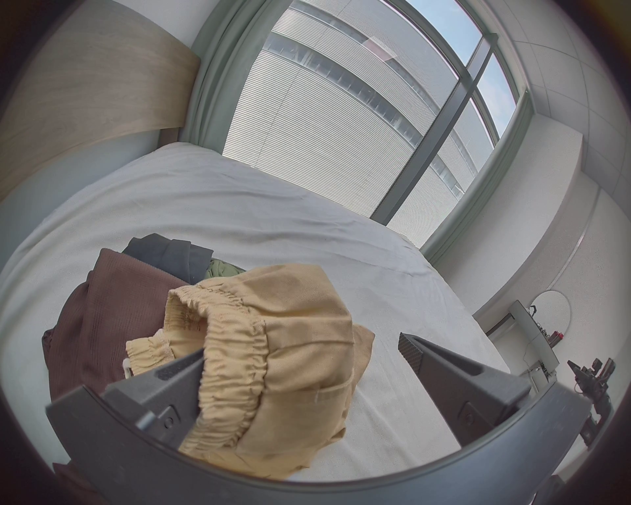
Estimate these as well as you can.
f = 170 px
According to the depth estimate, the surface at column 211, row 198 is 0.429 m from the camera.
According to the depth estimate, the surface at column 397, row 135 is 1.081 m from the camera.
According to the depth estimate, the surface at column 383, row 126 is 1.019 m from the camera.
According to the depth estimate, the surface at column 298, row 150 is 1.022 m from the camera.
